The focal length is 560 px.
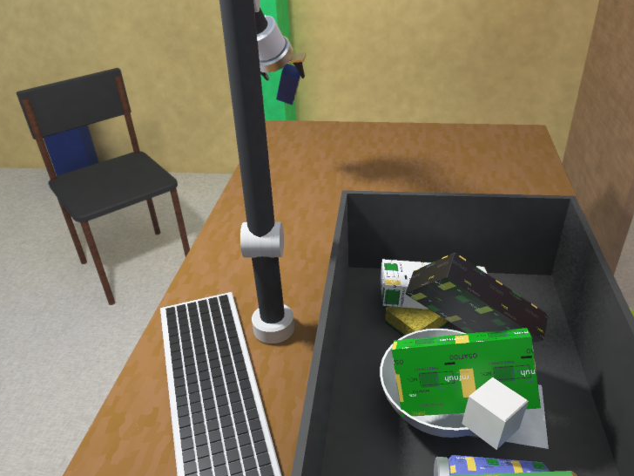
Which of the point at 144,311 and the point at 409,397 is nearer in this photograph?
the point at 409,397

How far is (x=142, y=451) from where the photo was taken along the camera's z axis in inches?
30.61

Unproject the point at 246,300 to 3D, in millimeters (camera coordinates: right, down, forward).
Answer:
(-131, 115, 1027)

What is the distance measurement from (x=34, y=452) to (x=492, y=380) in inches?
67.61

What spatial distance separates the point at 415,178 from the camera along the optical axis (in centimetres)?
136.8

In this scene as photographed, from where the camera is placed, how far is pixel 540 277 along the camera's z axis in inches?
40.71

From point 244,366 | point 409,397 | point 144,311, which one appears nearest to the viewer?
point 409,397

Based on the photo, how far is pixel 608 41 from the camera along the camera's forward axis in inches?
79.42

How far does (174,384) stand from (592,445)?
0.599 meters

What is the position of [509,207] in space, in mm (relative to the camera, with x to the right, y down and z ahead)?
(334, -54, 966)

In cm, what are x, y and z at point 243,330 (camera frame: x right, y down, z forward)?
(-12.7, 16.0, 96.2)

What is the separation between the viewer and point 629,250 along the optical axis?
100.85 inches

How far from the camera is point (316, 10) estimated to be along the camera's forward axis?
2.744m

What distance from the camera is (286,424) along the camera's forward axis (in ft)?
2.631

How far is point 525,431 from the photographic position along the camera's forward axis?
76.6 cm

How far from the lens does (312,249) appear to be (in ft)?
3.760

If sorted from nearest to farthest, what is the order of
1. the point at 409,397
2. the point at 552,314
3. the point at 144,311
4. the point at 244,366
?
the point at 409,397 → the point at 244,366 → the point at 552,314 → the point at 144,311

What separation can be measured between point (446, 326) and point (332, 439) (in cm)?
29.1

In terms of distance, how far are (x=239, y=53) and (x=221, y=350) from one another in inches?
18.35

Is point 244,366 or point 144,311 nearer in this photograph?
point 244,366

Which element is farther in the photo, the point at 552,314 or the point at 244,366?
the point at 552,314

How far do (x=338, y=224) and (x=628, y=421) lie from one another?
0.486 metres

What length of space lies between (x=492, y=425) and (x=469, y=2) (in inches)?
96.28
